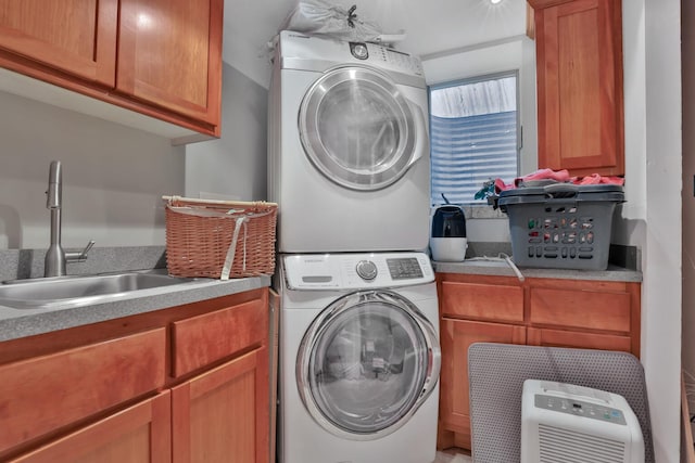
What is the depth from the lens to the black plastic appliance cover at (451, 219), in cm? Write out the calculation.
Opposite edges: (431, 222), (466, 222)
True span across the line of sight: about 20.5 cm
Apparent span = 466 - 431 = 35 px
Focal length: about 350 px
Distance from the camera = focal length * true span / apparent span = 350 * 20.5 / 35 = 205.0 cm
